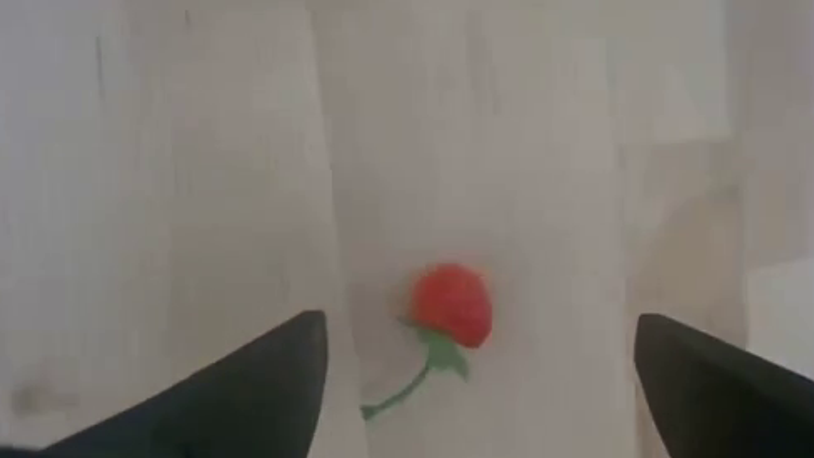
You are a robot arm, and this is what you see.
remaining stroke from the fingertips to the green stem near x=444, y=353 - 2 in
